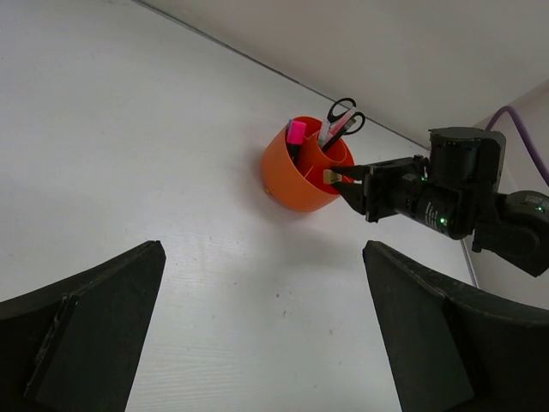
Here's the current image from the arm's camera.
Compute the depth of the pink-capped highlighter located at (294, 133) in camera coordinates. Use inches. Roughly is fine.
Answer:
Around 20 in.
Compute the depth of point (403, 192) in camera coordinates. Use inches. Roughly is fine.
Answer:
Around 17 in.
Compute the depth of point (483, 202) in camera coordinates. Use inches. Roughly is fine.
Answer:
Around 14 in.
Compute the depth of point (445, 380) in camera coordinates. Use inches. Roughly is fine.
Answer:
Around 3 in.
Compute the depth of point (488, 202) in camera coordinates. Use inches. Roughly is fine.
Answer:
Around 13 in.
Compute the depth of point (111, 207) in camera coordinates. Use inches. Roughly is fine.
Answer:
Around 17 in.
